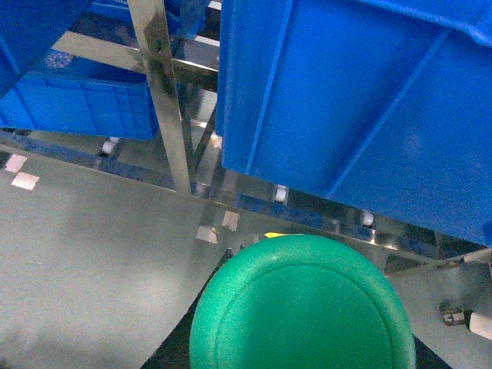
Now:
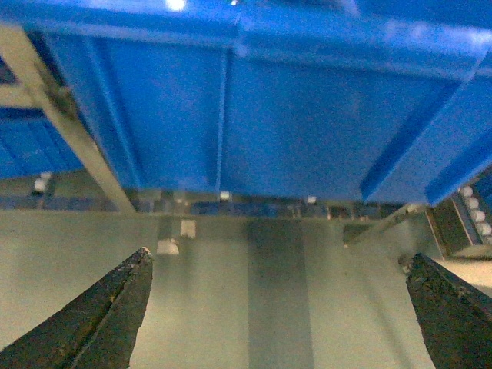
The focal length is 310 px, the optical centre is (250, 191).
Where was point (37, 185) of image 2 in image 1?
[105, 147]
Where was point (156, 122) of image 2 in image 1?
[294, 108]
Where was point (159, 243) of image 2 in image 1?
[200, 228]
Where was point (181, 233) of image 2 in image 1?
[223, 223]
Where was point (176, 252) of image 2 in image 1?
[214, 241]
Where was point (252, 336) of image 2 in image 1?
hidden
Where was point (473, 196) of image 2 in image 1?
out of view
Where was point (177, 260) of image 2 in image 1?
[214, 249]
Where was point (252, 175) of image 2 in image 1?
[366, 186]
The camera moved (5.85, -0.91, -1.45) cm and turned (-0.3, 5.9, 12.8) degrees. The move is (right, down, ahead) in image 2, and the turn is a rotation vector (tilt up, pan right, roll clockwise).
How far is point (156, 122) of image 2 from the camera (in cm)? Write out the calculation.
Same point in image 1: (294, 108)
Lens distortion: small
With the camera's turn undone = (294, 108) rotated by (0.3, -5.9, -12.8) degrees = (243, 103)
Parallax in x = 243 - 156 = 87 px
Pixels from centre = 243 - 250 = -7 px
Depth = (focal length · move right - pixels from centre · move ahead) / parallax = (310 · 5.85 - (-7) · (-1.45)) / 87 = (1813.5 - 10.15) / 87 = 1803.35 / 87 = 20.7 cm
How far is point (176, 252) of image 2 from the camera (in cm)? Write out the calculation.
Same point in image 1: (214, 241)
Lens distortion: small
With the camera's turn undone = (214, 241) rotated by (0.3, -5.9, -12.8) degrees = (194, 251)
Parallax in x = 194 - 176 = 18 px
Pixels from centre = 194 - 250 = -56 px
Depth = (focal length · move right - pixels from centre · move ahead) / parallax = (310 · 5.85 - (-56) · (-1.45)) / 18 = (1813.5 - 81.2) / 18 = 1732.3 / 18 = 96.2 cm
